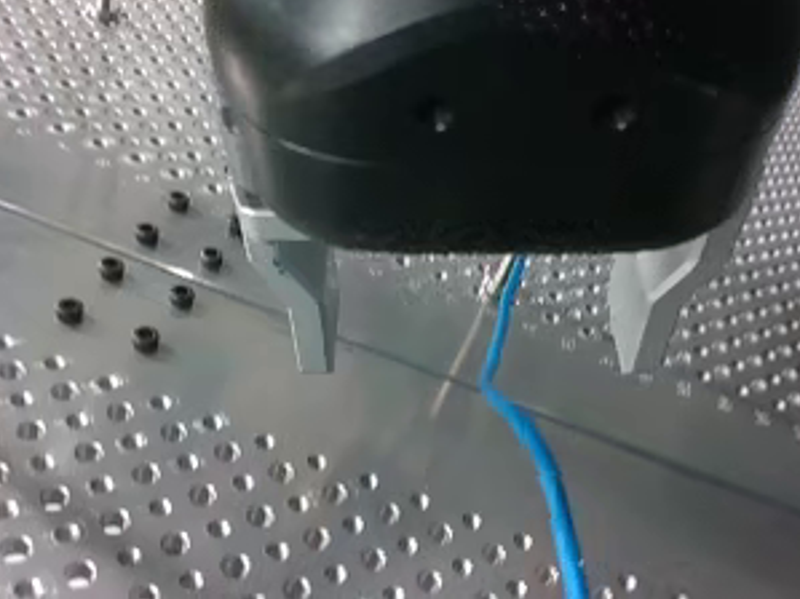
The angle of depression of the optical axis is 38 deg.
